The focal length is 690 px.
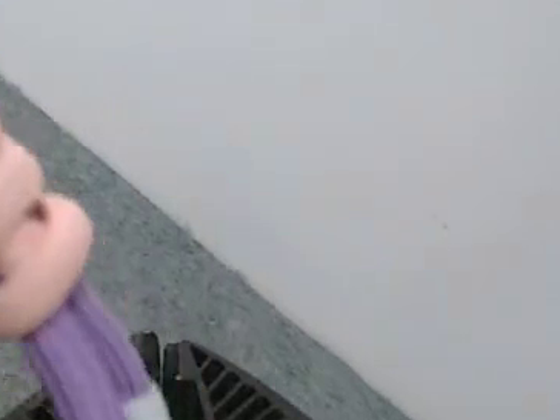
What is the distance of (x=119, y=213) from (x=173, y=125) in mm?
76

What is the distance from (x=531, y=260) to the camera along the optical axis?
486 millimetres

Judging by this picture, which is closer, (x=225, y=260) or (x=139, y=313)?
(x=139, y=313)

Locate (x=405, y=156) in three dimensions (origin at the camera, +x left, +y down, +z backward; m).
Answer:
(-0.082, -0.035, -0.469)

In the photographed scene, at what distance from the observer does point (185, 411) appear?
0.110 m

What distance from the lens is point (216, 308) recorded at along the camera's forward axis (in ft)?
1.479

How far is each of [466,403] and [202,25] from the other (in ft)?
1.119

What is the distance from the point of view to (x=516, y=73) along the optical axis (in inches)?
17.15

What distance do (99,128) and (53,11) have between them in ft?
0.282

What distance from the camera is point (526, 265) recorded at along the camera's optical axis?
488 mm

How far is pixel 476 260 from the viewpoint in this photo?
0.492 m

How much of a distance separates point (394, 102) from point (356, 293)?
14.6 cm

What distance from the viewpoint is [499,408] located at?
539 millimetres

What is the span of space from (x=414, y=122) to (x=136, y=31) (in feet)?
0.635

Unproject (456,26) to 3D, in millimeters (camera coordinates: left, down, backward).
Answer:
(-104, -109, -429)

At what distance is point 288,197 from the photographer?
0.495 meters

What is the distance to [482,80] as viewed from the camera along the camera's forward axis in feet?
1.447

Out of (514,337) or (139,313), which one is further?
(514,337)

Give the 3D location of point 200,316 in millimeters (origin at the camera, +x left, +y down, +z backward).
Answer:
(50, 67, -436)

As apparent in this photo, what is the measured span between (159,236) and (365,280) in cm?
15.5
